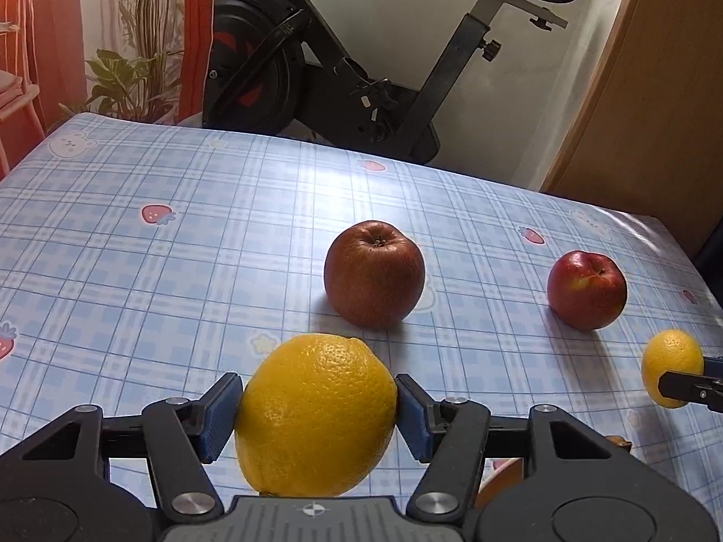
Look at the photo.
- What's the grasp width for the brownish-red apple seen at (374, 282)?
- ~6.5 cm
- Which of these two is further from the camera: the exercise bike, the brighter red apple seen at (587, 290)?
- the exercise bike
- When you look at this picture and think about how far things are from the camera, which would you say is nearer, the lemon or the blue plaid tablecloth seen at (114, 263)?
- the lemon
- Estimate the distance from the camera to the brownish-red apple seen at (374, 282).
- ~24.1 cm
